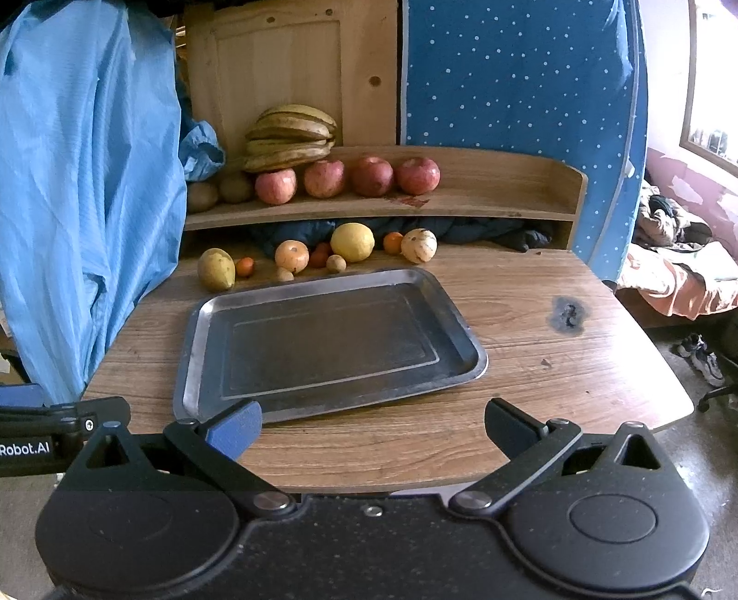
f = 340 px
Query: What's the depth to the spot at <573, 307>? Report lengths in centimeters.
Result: Somewhere near 40.3 cm.
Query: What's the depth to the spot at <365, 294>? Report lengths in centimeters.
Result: Somewhere near 42.7 cm.
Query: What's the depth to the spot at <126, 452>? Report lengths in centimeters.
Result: Somewhere near 6.1 cm.
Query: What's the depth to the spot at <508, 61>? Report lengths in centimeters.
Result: Somewhere near 41.3 cm.
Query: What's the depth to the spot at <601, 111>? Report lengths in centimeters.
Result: Somewhere near 43.9 cm.
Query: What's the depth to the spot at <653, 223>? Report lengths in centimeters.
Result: Somewhere near 119.2 cm.
